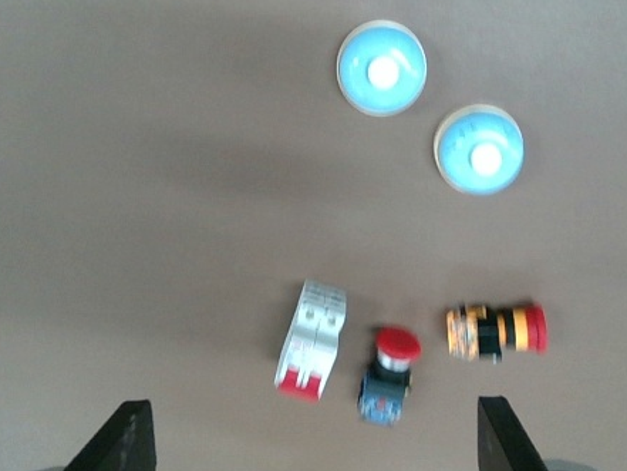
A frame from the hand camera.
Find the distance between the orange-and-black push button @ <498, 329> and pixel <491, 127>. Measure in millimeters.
160
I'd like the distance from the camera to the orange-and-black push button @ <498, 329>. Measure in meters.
0.423
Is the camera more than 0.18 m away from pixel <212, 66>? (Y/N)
Y.
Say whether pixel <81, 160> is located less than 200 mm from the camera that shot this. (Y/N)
N.
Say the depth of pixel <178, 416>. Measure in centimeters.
52.7
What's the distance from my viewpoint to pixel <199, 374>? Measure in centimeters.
50.6
